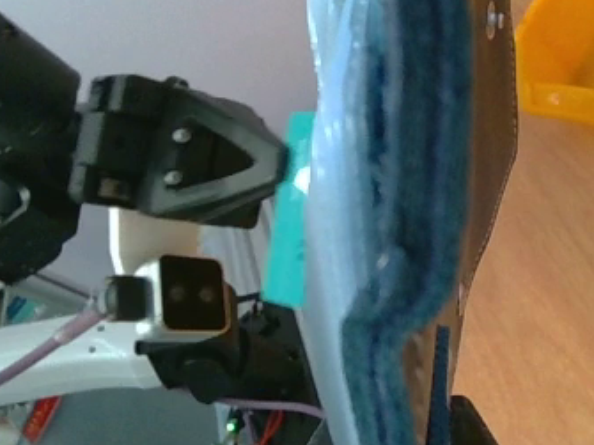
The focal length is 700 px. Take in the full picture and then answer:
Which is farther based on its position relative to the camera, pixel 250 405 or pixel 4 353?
pixel 250 405

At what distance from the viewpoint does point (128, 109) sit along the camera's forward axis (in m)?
0.350

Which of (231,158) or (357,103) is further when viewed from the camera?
(231,158)

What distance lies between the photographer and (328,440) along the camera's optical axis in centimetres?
7.6

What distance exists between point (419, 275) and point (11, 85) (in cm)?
36.8

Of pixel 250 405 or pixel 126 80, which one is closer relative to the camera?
pixel 126 80

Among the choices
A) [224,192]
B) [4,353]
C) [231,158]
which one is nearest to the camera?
[224,192]

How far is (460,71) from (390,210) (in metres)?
0.015

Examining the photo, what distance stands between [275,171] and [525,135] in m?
0.350

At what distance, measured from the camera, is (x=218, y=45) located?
78.3 cm

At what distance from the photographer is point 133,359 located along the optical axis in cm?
57.2

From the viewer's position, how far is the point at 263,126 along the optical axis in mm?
339

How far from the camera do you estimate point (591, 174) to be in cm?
52.3

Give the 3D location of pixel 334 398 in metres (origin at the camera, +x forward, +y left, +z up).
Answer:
(0.070, -0.004, -0.017)

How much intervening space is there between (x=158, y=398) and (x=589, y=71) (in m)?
0.571

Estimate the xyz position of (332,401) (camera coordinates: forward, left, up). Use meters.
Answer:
(0.071, -0.004, -0.018)

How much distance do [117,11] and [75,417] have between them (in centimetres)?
50.5

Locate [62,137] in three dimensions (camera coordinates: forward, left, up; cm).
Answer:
(41.2, 13.0, 4.9)

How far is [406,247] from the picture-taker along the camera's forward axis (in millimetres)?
64

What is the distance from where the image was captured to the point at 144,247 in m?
0.388

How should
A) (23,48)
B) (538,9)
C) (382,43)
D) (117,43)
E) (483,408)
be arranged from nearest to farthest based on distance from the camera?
1. (382,43)
2. (23,48)
3. (483,408)
4. (538,9)
5. (117,43)

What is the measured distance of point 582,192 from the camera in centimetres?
52.2

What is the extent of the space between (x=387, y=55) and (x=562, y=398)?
1.493 feet
